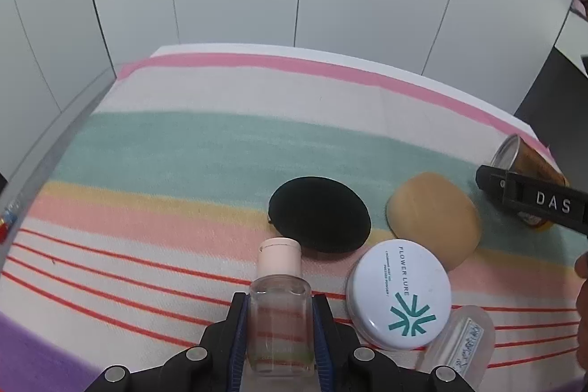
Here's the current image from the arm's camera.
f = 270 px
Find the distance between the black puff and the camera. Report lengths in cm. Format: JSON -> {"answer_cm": 14.6}
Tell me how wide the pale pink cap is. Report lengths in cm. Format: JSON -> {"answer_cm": 1.9}
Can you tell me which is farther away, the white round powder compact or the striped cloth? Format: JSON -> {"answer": "striped cloth"}
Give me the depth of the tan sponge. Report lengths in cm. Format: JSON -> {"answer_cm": 14.2}
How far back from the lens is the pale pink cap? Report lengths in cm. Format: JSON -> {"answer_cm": 12.0}
